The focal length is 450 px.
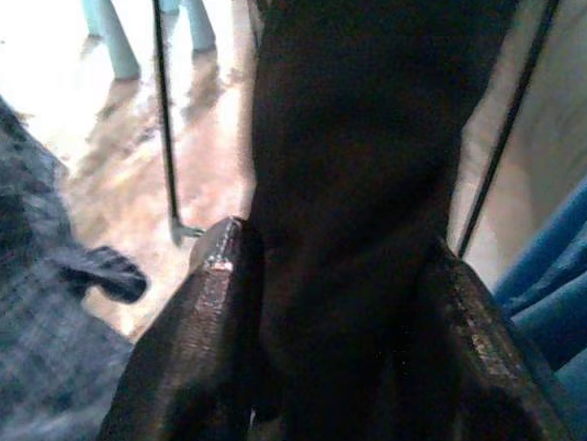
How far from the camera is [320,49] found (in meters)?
0.068

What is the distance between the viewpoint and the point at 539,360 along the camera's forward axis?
2.44 inches

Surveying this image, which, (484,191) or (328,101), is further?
(484,191)

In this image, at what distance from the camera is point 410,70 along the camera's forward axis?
6.6cm

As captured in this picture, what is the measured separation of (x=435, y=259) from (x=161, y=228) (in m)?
0.855

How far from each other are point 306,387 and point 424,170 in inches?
1.81

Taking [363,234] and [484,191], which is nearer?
[363,234]

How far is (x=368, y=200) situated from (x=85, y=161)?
1.037m

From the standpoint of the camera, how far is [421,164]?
7.0 centimetres

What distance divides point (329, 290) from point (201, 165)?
915 millimetres

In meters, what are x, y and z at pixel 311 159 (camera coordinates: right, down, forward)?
(0.003, -0.010, 0.074)

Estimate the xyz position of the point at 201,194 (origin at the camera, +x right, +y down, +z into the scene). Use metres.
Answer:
(-0.190, -0.053, 0.913)

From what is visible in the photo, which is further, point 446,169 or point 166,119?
point 166,119

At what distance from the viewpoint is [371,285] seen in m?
0.074

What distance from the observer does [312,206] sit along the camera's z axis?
0.075 m

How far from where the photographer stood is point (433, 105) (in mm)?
69

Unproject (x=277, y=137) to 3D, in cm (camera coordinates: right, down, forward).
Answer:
(-0.3, -1.4, 7.6)

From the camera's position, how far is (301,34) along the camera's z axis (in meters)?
0.070

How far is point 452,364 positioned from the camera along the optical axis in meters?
0.062
